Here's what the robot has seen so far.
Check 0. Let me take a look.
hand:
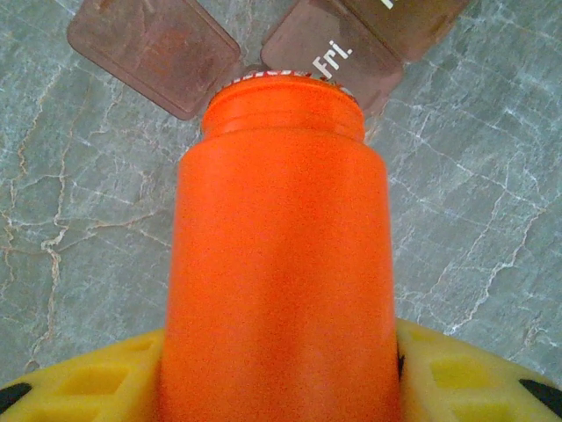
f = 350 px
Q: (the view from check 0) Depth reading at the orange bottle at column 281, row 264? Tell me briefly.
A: Maybe 2.5 inches.
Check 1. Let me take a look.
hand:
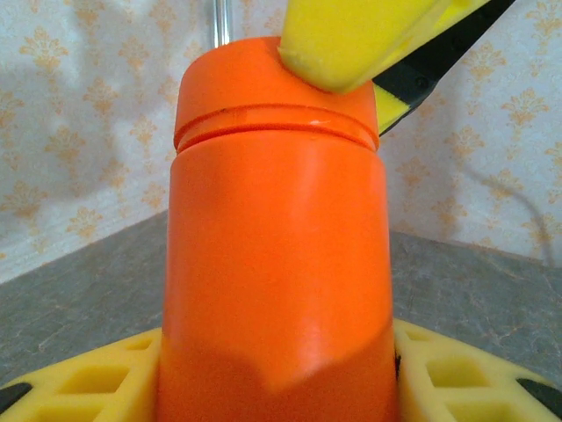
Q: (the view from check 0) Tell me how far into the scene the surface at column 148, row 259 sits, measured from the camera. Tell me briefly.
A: Around 5.5 inches.
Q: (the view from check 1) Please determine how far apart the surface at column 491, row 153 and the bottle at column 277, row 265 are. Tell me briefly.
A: Roughly 24.2 inches.
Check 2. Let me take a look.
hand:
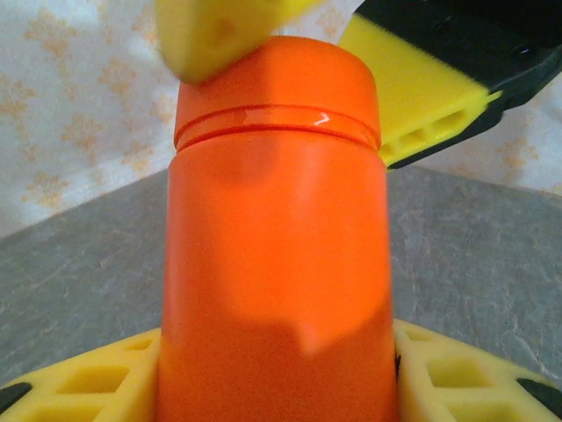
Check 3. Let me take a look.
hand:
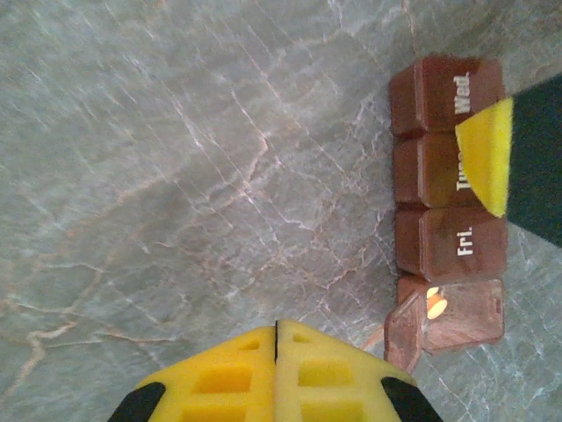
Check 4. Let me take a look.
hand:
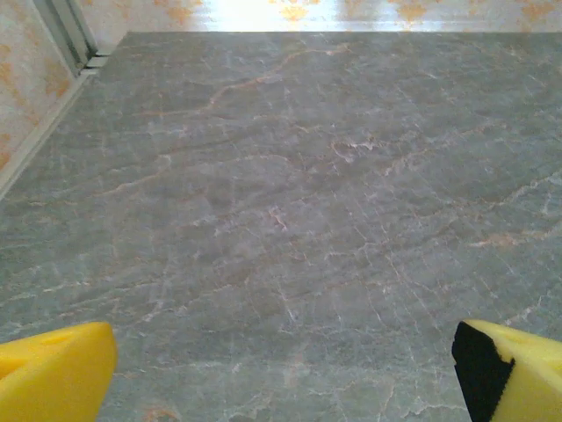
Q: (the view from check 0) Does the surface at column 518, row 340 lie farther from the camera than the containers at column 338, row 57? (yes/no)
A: yes
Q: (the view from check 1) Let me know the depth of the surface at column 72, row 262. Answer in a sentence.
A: It's roughly 19.9 inches from the lens.
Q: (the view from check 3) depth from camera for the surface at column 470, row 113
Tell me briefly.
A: About 5.2 inches from the camera.
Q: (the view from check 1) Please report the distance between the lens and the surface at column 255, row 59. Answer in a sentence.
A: I'd estimate 2.6 inches.
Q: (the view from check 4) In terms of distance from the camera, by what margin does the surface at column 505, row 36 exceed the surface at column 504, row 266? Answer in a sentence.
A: My estimate is 7.5 inches.
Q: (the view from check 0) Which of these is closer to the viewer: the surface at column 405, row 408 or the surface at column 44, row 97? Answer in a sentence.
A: The surface at column 405, row 408 is in front.
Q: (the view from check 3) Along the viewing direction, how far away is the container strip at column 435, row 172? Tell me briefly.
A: About 5.1 inches from the camera.
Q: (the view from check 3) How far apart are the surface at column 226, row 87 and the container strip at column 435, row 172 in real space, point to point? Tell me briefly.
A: About 3.4 inches, straight-line.
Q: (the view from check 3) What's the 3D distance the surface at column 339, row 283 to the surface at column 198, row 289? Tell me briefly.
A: Close to 2.3 inches.
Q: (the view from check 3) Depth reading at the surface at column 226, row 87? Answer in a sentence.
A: It's 5.1 inches away.
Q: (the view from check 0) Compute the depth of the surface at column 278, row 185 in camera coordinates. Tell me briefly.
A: Somewhere near 2.6 inches.
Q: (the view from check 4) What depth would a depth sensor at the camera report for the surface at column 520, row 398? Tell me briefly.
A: Maybe 2.8 inches.
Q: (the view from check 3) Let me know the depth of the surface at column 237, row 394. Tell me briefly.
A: Maybe 2.3 inches.
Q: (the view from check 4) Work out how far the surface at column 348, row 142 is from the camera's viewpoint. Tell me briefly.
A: Roughly 11.9 inches.
